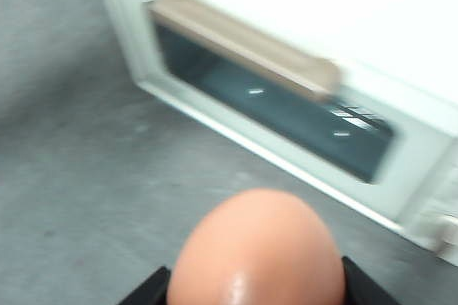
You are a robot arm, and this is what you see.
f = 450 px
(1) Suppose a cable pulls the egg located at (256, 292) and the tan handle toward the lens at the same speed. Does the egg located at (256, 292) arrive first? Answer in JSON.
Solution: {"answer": "yes"}
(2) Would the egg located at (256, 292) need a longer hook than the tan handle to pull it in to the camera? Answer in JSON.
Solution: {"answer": "no"}
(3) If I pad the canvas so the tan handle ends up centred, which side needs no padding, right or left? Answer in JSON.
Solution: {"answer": "left"}
